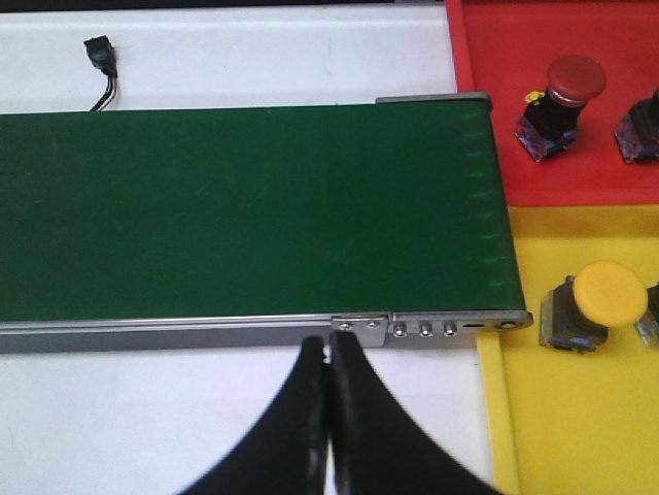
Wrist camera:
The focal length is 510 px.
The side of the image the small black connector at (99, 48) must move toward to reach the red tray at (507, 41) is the right.
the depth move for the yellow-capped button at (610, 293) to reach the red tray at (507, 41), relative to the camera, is farther
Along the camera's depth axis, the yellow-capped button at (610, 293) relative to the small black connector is closer.
